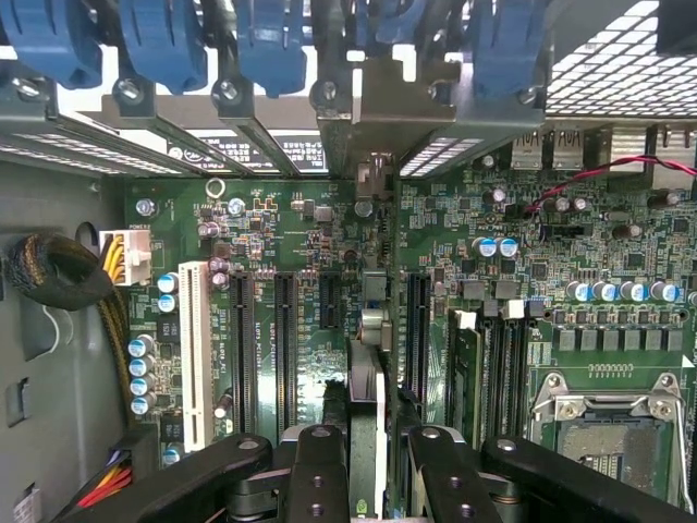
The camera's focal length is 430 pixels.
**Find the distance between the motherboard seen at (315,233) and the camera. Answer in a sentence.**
The camera is 198 mm from the motherboard seen at (315,233).

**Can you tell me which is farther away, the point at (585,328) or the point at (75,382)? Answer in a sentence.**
The point at (585,328) is farther.

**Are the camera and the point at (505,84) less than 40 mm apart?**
No.

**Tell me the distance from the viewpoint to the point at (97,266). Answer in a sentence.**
It's roughly 164 mm from the lens.

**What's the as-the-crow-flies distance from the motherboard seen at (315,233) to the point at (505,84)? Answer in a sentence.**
They're about 128 mm apart.

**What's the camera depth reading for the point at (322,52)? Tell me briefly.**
Depth: 86 mm.

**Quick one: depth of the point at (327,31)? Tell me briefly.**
Depth: 83 mm.

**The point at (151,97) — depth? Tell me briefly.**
Roughly 86 mm.

